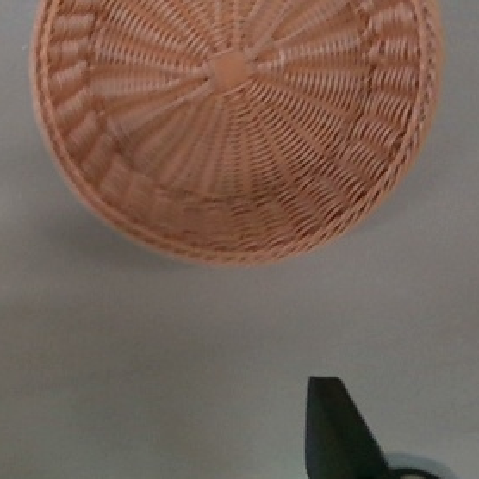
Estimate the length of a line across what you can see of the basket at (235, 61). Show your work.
Real size ≈ 28.7 cm
Opposite edges: (31, 58), (440, 58)
Apparent size = 440 − 31 = 409 px
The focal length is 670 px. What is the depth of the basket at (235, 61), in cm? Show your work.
Distance from the camera = focal length × real size / apparent size = 670 × 28.7 / 409 = 47.0 cm
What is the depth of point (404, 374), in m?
0.60
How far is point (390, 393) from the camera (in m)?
0.61
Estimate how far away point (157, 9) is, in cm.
50.6
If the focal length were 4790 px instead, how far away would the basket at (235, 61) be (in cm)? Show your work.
Distance from the camera = focal length × real size / apparent size = 4790 × 28.7 / 409 = 336.1 cm
